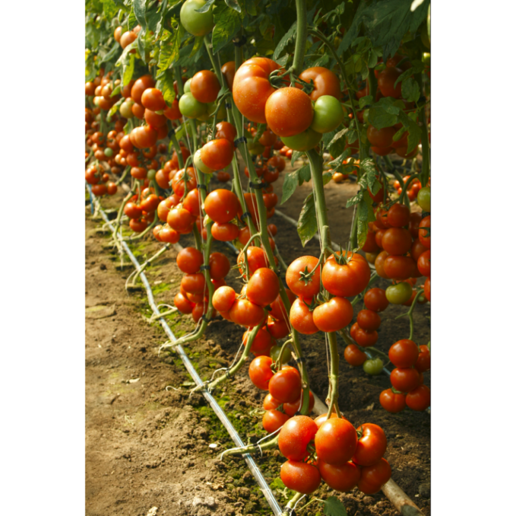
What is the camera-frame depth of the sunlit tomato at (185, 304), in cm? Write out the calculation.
Opposite edges: (174, 297), (191, 311)
True size across the view ≈ 9.8 cm
Apparent size = √((191 - 174)² + (311 - 297)²) = 22 px
Focal length ≈ 460 px
Depth = focal length × true size / apparent size = 460 × 9.8 / 22 = 204.9 cm
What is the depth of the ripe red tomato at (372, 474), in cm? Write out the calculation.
Opposite edges: (386, 460), (360, 490)
True size across the view ≈ 8.0 cm
Apparent size = √((386 - 360)² + (490 - 460)²) = 40 px
Depth = focal length × true size / apparent size = 460 × 8.0 / 40 = 92.0 cm
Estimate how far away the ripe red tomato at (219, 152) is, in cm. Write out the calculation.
Opposite edges: (200, 153), (233, 153)
True size across the view ≈ 9.3 cm
Apparent size = 233 - 200 = 33 px
Depth = focal length × true size / apparent size = 460 × 9.3 / 33 = 129.6 cm
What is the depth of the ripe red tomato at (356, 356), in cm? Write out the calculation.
Opposite edges: (345, 347), (363, 363)
True size across the view ≈ 8.9 cm
Apparent size = √((363 - 345)² + (363 - 347)²) = 24 px
Depth = focal length × true size / apparent size = 460 × 8.9 / 24 = 170.6 cm
